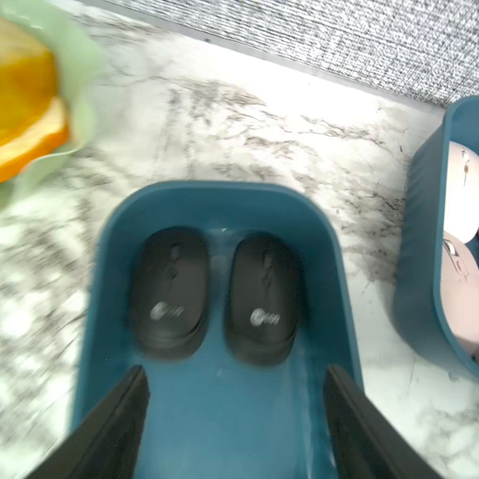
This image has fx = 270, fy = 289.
- Width of the black mouse near (x=169, y=288) please. (in meters)
- 0.053 m
- How far is the dark blue bin near (x=235, y=420) from where the picture was taken in meters?
- 0.201 m
- Please tell me the depth of the black mouse near (x=169, y=288) as seen from the camera. (in meters)
- 0.195 m
- Find the real distance, not the image one, between the dark blue bin near (x=235, y=420) and the black mouse near (x=169, y=288). (in meters)
- 0.105 m
